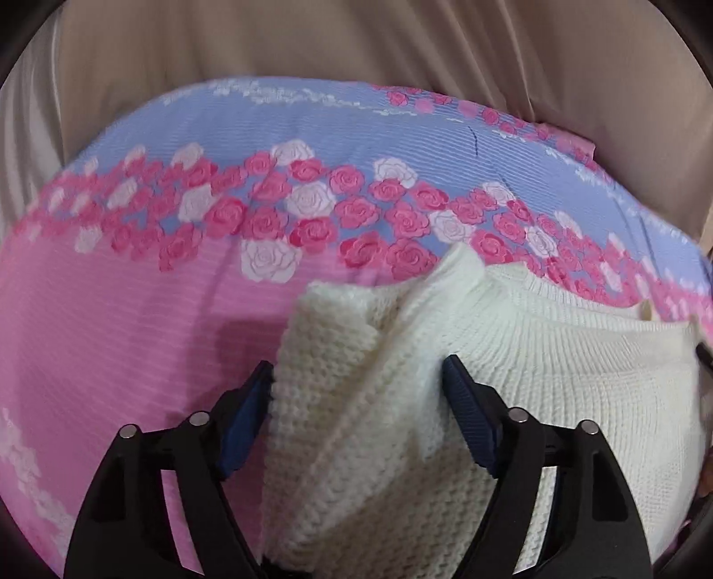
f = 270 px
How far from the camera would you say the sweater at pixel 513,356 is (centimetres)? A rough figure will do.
About 12 centimetres.
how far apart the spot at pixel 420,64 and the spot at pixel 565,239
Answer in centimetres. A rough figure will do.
About 35 centimetres.
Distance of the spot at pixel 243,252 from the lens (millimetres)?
About 159 millimetres.
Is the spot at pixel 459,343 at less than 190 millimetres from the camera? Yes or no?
Yes.
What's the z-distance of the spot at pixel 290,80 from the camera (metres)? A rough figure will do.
About 0.31 metres.
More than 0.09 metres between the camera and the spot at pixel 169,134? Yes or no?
Yes.
